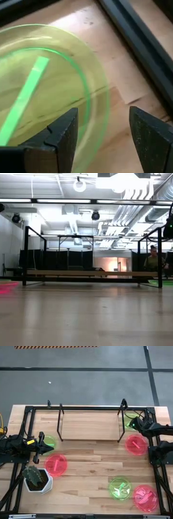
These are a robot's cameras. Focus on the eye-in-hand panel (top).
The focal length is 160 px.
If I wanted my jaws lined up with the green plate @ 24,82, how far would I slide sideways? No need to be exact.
Just about 8 cm to the left.
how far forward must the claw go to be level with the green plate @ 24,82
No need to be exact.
5 cm in the pointing direction.
